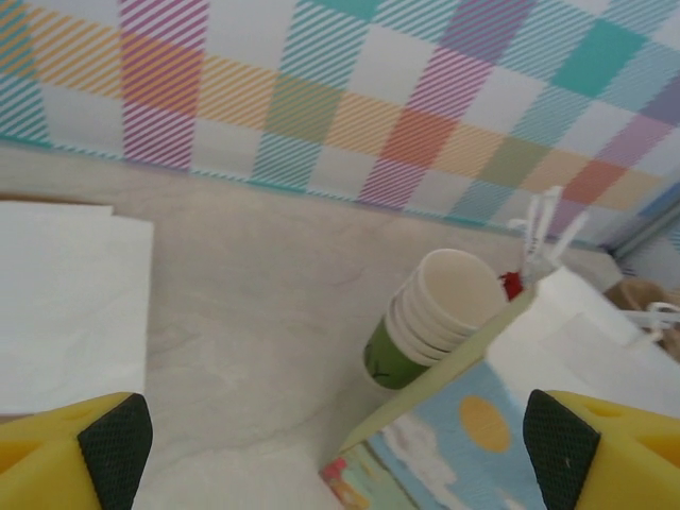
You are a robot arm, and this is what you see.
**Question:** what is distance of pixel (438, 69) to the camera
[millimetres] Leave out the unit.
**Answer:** 526

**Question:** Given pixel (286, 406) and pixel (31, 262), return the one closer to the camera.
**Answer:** pixel (31, 262)

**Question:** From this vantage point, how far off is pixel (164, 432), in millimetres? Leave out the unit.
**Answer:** 372

